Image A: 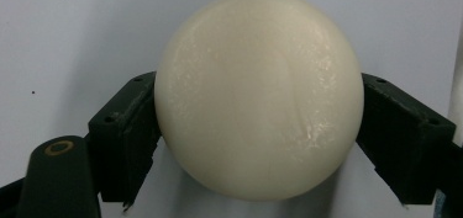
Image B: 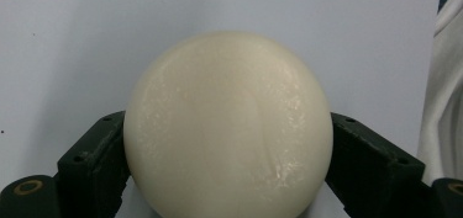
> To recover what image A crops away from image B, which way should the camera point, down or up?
up
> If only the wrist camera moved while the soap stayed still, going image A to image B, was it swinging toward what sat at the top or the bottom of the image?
the top
